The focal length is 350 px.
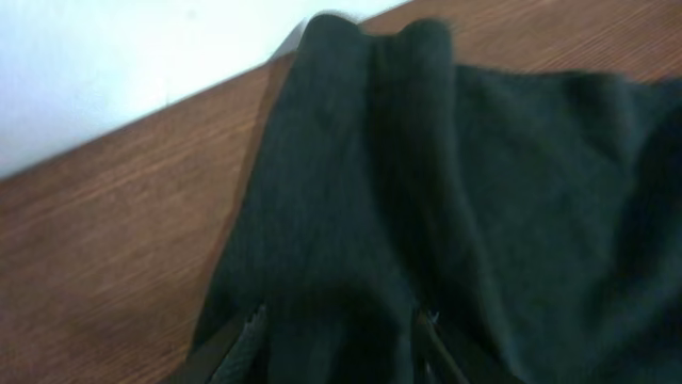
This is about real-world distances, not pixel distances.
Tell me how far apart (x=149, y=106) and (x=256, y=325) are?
0.107 metres

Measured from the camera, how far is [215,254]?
117 mm

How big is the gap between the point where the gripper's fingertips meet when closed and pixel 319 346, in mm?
13

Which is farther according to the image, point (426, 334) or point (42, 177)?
point (42, 177)

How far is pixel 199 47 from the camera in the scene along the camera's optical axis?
0.142 m

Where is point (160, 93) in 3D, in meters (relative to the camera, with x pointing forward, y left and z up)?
(0.141, 0.075, 0.041)

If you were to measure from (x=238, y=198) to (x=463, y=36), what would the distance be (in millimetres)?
120

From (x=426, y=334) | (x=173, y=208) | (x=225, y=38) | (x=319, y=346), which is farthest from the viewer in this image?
(x=225, y=38)

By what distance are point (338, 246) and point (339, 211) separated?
0.012 meters

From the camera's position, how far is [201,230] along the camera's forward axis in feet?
0.395

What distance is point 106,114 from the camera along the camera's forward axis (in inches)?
5.37

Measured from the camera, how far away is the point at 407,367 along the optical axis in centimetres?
9.8

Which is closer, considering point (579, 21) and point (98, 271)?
point (98, 271)

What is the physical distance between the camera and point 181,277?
0.376 feet

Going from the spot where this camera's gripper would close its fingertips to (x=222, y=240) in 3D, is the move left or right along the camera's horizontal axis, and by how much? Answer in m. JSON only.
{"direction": "left", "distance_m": 0.040}

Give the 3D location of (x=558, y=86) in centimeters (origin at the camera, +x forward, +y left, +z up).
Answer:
(14.3, -9.0, 4.4)

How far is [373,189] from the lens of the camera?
0.394 ft

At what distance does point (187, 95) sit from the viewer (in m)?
0.144

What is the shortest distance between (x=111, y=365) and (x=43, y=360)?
0.021 m

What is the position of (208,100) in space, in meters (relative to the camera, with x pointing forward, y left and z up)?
(0.141, 0.055, 0.038)

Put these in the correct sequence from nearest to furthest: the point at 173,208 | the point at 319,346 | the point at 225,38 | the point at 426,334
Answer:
the point at 426,334 < the point at 319,346 < the point at 173,208 < the point at 225,38

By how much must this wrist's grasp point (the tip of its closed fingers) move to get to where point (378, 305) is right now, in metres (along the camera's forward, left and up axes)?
(0.008, -0.012, 0.000)

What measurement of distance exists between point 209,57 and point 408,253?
11.3 cm

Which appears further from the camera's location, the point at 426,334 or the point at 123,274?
the point at 123,274

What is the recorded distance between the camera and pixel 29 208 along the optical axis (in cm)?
12.3

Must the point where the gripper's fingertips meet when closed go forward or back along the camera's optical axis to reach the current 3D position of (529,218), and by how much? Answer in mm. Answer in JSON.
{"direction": "forward", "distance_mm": 19}

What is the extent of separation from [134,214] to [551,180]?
0.481 feet
